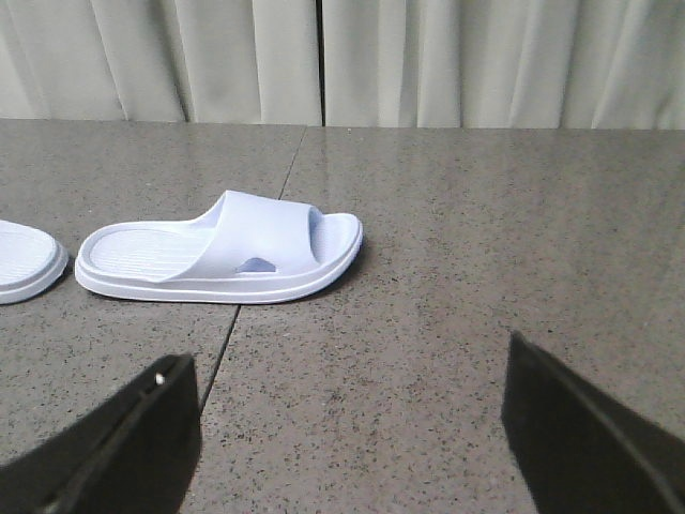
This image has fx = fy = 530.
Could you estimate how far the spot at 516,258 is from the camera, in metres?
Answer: 0.472 m
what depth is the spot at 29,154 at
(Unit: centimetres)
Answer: 67.6 cm
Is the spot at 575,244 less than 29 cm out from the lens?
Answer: No
